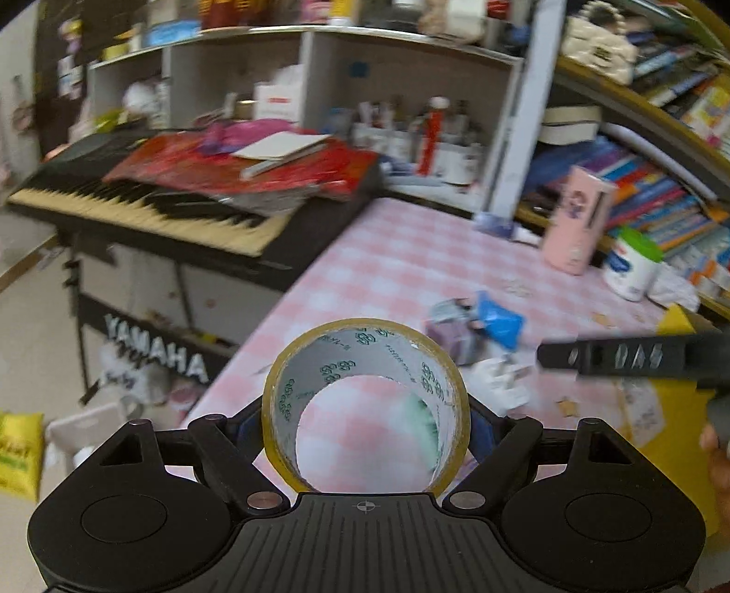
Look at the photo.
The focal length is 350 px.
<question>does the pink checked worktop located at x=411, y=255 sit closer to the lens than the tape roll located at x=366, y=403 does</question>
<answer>no</answer>
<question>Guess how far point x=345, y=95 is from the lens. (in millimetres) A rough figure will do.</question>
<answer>774</answer>
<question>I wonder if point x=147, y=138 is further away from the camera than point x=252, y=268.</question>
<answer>yes</answer>
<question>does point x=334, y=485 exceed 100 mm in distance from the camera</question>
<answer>yes</answer>
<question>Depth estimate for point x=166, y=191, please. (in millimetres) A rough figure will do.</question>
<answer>408</answer>
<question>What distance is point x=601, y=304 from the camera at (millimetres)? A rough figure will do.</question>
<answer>439</answer>
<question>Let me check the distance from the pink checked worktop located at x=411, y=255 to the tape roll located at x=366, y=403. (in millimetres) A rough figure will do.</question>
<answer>247</answer>
